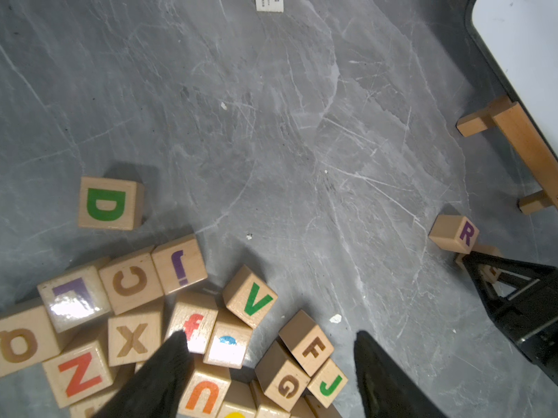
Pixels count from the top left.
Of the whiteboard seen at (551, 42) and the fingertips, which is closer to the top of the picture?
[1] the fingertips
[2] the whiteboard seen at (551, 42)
[2] the whiteboard seen at (551, 42)
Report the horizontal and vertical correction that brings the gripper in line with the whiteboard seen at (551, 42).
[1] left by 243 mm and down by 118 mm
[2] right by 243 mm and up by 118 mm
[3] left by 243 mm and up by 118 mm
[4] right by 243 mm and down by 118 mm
[2] right by 243 mm and up by 118 mm
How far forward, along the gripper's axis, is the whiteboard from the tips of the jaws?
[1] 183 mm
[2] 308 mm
[1] 183 mm
